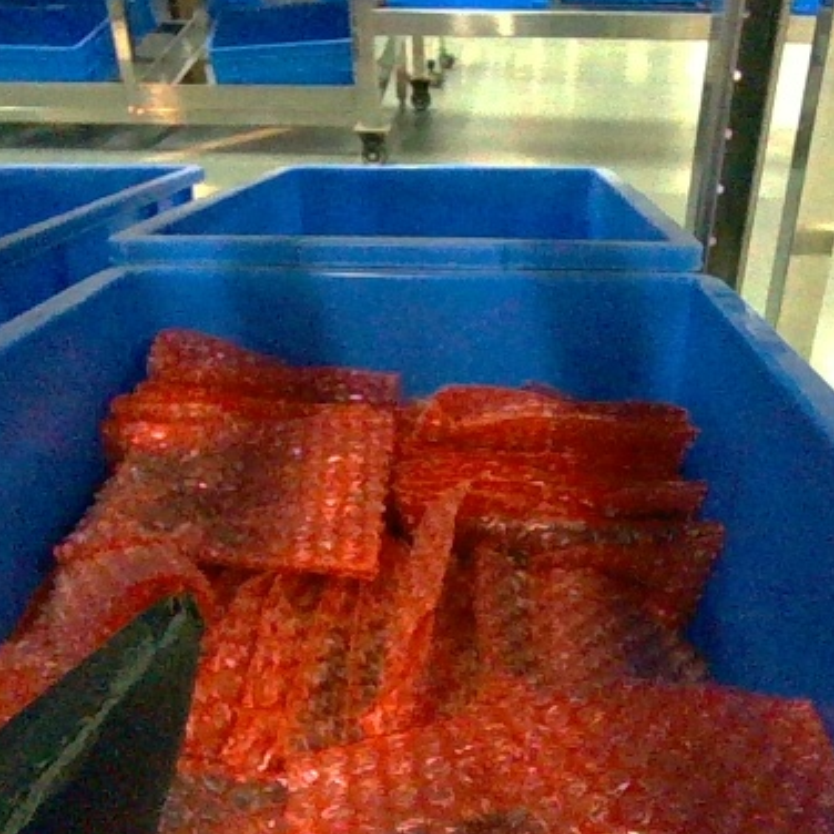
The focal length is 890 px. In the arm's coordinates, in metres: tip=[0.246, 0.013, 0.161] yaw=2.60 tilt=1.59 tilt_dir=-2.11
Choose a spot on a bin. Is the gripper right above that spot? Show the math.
Bin: at (786, 422)
Going straight down, the gripper lands: below the image
Gap right in the image ≈ 0.108 m
Gap up in the image ≈ 0.217 m
Image right, in the arm's axes = (cos(yaw), sin(yaw)) = (cos(2.60), sin(2.60)) = (-0.857, 0.516)
Image up, in the arm's axes = (-sin(yaw), cos(yaw)) = (-0.516, -0.857)
Move = gap right · image right + gap up · image up = 0.108 · (-0.857, 0.516) + 0.217 · (-0.516, -0.857) = (-0.205, -0.130) m
New position = tip + move = (0.246, 0.013) + (-0.205, -0.130) = (0.041, -0.117) m
Distance to move = √((-0.205)² + (-0.130)²) = 0.243 m
Lined up (within 0.02 m)? 0.243 ≥ 0.02, so no
